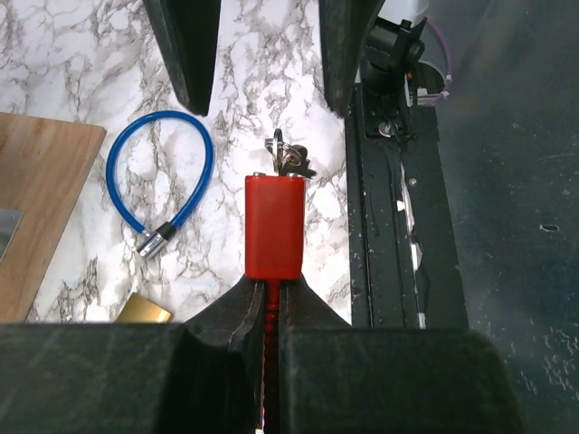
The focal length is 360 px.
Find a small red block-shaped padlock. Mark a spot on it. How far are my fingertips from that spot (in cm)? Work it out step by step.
Where the fingertips would meet: at (276, 266), depth: about 14.9 cm
Small red block-shaped padlock: at (274, 198), depth: about 10.1 cm
Forward = object depth - fingertip depth = 10.1 - 14.9 = -4.8 cm
Right of the fingertips: about 0.1 cm
Down from the fingertips: about -2.5 cm
Distance = sqrt(forward^2 + right^2 + down^2) = sqrt((-4.8)^2 + 0.1^2 + (-2.5)^2) = 5.4 cm
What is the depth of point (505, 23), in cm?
63.1
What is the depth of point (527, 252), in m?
0.49
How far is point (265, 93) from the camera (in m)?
0.61
